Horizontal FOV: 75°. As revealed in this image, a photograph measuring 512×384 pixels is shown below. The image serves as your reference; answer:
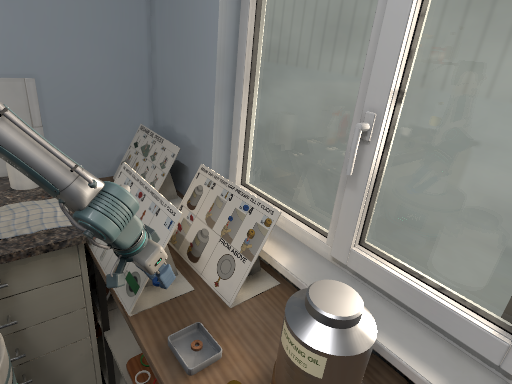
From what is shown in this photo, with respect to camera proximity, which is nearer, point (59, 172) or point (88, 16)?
point (59, 172)

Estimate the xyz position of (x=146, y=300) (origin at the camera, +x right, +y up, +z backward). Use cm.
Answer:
(-30.2, -29.9, -92.6)

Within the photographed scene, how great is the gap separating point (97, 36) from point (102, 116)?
341 millimetres

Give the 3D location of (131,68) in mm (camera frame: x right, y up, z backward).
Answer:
(-580, 575, -1565)

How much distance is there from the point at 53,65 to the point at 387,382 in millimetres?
1599

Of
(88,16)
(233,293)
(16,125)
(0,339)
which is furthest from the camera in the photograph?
(88,16)

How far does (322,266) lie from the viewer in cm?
102.0

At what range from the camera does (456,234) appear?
2.346m

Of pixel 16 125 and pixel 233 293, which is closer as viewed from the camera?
pixel 16 125

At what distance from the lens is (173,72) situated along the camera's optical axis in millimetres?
1453

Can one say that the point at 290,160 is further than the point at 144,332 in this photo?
Yes

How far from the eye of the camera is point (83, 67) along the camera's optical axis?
1444 mm

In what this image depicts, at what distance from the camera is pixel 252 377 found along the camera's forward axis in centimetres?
74.9

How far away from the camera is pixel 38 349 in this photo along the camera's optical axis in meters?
1.178

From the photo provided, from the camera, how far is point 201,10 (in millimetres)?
1198

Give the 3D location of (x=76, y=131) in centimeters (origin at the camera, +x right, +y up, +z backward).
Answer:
(-81.3, 27.4, -152.3)

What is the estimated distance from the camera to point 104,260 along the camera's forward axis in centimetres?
103.0

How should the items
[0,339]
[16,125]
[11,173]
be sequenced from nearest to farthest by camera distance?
1. [16,125]
2. [0,339]
3. [11,173]

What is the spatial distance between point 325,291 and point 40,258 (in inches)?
36.38

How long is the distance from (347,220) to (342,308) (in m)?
0.384

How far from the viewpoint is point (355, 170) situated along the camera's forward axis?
0.881m

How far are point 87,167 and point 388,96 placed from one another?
1.397 meters

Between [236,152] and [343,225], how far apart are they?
56.6 centimetres
